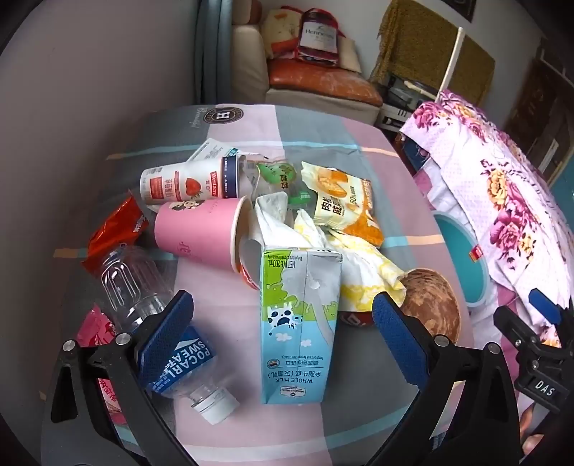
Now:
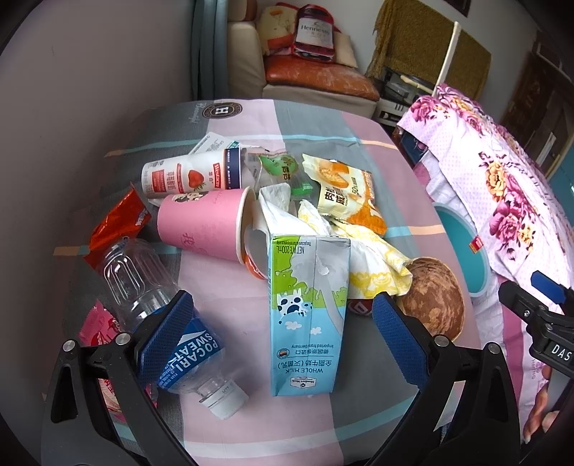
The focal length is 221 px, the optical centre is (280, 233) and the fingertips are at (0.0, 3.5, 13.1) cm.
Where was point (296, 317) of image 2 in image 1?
[286, 329]
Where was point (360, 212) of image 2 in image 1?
[357, 222]
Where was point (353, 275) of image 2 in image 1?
[346, 288]
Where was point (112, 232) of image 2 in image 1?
[110, 238]
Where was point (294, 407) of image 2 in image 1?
[284, 414]
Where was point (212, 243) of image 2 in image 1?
[207, 252]
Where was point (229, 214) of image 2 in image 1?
[224, 223]
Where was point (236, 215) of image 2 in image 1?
[231, 225]
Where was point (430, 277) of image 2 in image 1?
[427, 288]
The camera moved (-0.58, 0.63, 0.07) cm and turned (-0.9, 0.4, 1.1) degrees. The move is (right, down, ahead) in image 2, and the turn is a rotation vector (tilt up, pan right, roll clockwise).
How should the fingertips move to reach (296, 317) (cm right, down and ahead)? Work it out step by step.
Same point in image 1: (286, 329)
Lens distortion: small
Corrected for the turn = (286, 329) rotated by (0.9, -0.4, -1.1) degrees = (286, 325)
Shift in x = 286 - 296 = -10 px
Pixels from centre = 286 - 280 = 6 px
Depth = (focal length * move right - pixels from centre * move ahead) / shift = (221 * (-0.58) - 6 * 0.07) / (-10) = (-128.18 - 0.42) / (-10) = -128.6 / (-10) = 12.9 cm
Right of the camera ≈ 1.0 cm
Down from the camera ≈ 5.1 cm
From the fingertips = (right, down, depth) - fingertips = (1.0, 5.1, 12.9) - (0.0, 3.5, 13.1) = (1.0, 1.6, -0.2) cm
Would the fingertips close on that exact spot? maybe
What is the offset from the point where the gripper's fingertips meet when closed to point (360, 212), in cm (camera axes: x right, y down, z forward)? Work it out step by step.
Same point in image 1: (357, 222)
Lens distortion: small
Corrected for the turn = (357, 222) rotated by (0.9, -0.4, -1.1) degrees = (355, 217)
Shift in x = 355 - 360 = -5 px, too small to triangulate
Estimated depth ≈ 22.5 cm
Right of the camera ≈ 8.5 cm
Down from the camera ≈ -2.3 cm
From the fingertips = (right, down, depth) - fingertips = (8.5, -2.3, 22.5) - (0.0, 3.5, 13.1) = (8.5, -5.8, 9.4) cm
Would the fingertips close on that exact spot? no
